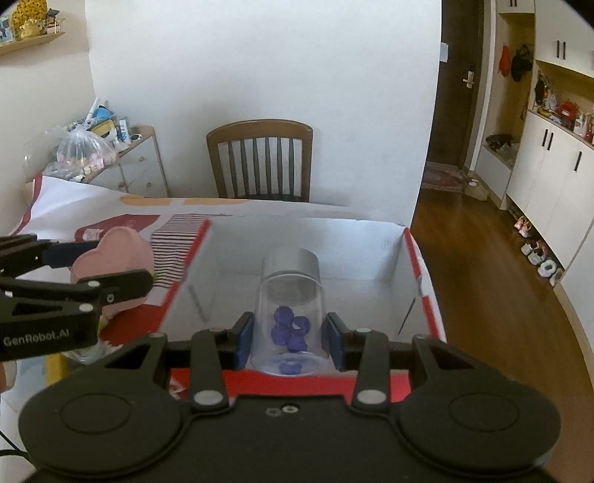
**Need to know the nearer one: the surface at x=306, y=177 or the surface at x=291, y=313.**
surface at x=291, y=313

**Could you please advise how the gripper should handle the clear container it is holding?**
Hold it firmly but gently around its sides, keeping it steady so it neither slips nor gets squeezed out of shape.

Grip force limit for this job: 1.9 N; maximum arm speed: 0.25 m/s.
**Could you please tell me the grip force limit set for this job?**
1.9 N

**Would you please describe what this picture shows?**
A black gripper holds a clear container with purple items inside in front of an open white box with red edges, in a room with a wooden chair, white cabinets and a wooden floor.

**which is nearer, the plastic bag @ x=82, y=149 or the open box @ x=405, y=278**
open box

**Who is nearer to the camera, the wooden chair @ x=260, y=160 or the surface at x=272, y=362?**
surface at x=272, y=362

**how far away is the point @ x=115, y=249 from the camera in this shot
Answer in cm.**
16.5

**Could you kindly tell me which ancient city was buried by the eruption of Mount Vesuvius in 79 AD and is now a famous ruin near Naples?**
Pompeii

